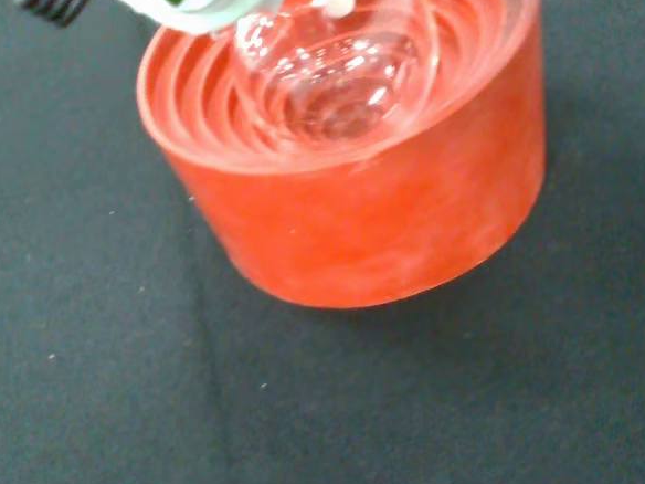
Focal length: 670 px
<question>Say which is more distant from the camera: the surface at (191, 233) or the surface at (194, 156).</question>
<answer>surface at (191, 233)</answer>
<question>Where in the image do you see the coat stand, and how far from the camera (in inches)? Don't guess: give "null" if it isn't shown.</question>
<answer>null</answer>
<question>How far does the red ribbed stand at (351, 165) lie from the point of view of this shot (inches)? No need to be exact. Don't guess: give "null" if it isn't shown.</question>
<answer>5</answer>
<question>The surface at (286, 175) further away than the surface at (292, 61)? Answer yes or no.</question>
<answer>no</answer>
